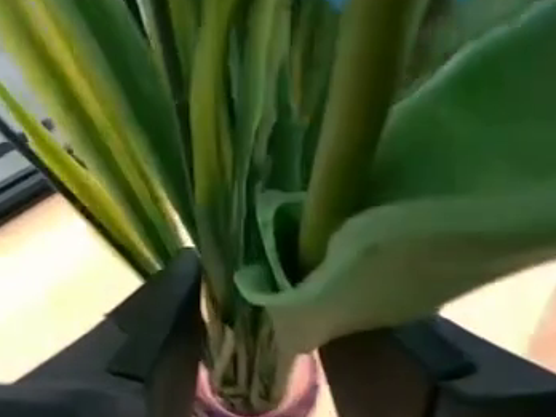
How far away from the viewer does pixel (214, 18) sit? Say it as you would aloud.
Answer:
seventy-seven millimetres
Has pixel (408, 416) got more than 160 millimetres of space between it and the camera? Yes or no?
Answer:
no
Does pixel (408, 288) fall at a range of less than 50 millimetres from the camera? Yes or no?
Answer:
no
How far is pixel (336, 213) from where the picture was taken? Say it as you would aloud.
Answer:
seventy-three millimetres
Find the depth of pixel (139, 157). Say it as you would aloud.
Answer:
eighty-seven millimetres
How far into the scene is pixel (520, 328), counting from the camera? Say it as you would aloud.
Answer:
three hundred twenty-six millimetres
